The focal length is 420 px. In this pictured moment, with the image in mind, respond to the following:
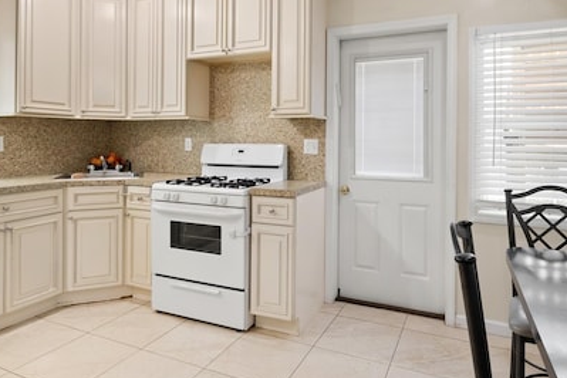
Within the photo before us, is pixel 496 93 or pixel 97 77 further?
pixel 97 77

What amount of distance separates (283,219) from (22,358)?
1.64 m

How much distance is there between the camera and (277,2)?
9.20 ft

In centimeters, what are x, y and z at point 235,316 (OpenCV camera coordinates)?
(-30, 80, 279)

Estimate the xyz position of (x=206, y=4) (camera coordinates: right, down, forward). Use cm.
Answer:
(-58, -140, 306)

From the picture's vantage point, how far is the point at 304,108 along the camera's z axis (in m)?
2.81

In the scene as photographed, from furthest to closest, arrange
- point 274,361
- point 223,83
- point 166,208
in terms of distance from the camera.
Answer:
point 223,83 → point 166,208 → point 274,361

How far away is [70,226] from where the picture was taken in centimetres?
311

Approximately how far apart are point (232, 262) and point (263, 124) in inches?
45.3

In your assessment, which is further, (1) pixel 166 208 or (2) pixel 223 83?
(2) pixel 223 83

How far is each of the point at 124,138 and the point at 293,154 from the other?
171 cm

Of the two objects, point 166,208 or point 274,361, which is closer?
point 274,361

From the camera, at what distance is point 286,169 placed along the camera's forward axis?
10.6 ft

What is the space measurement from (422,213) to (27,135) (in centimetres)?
305

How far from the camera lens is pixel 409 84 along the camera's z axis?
2.92 meters

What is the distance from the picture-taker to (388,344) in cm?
263

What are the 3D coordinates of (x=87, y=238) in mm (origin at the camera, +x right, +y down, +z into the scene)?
(-1425, 341, 3168)

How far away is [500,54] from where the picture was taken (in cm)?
251

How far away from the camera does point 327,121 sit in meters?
3.07

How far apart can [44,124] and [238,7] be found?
1844 millimetres

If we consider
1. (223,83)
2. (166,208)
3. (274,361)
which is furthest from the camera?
(223,83)

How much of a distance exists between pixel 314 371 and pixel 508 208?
137 centimetres

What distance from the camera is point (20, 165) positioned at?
328cm
